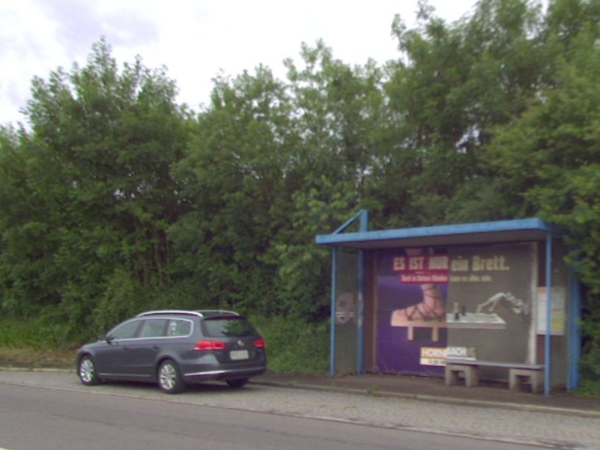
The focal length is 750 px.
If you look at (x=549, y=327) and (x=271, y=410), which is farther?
(x=549, y=327)

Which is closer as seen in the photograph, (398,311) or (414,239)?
(414,239)

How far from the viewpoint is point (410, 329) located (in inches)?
592

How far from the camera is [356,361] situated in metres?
15.6

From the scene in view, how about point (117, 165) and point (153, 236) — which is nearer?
point (117, 165)

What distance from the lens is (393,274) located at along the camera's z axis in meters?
15.5

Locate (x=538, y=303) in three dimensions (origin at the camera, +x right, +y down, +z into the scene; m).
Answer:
(4.32, 1.37, 13.08)

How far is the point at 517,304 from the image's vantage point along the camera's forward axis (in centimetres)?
1343

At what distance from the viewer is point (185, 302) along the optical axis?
22.6 m

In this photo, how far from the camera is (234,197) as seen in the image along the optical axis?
19.1 m

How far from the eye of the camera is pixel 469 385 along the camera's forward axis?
45.3 ft

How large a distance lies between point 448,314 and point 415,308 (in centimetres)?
83

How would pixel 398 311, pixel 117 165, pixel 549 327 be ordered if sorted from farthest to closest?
pixel 117 165 → pixel 398 311 → pixel 549 327

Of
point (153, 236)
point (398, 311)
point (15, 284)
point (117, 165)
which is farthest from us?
point (15, 284)

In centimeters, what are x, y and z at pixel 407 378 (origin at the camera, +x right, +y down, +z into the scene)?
(220, 305, 1494)

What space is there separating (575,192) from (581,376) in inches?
123

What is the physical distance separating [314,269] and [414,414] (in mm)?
6479

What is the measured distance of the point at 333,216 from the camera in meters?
16.0

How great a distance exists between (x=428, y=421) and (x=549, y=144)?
5247 millimetres

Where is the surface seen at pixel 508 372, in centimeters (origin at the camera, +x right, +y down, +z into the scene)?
(386, 264, 1339)

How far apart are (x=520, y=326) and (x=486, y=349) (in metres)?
0.83

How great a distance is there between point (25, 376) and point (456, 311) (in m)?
11.2

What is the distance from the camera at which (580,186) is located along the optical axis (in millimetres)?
11647
